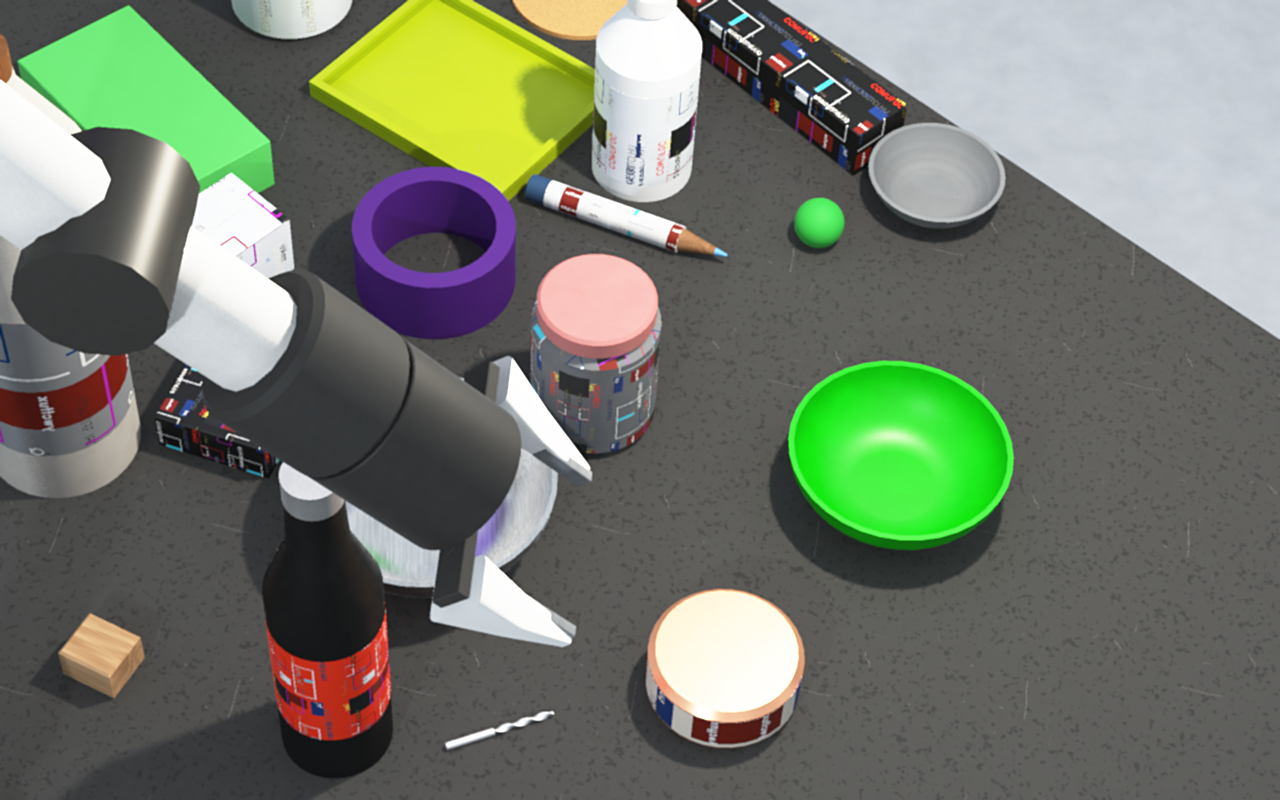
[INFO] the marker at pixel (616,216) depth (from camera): 1.56 m
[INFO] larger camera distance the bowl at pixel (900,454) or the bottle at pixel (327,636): the bowl
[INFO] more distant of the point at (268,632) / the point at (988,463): the point at (988,463)
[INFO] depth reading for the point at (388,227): 1.54 m
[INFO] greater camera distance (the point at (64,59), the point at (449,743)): the point at (64,59)
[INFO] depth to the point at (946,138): 1.61 m
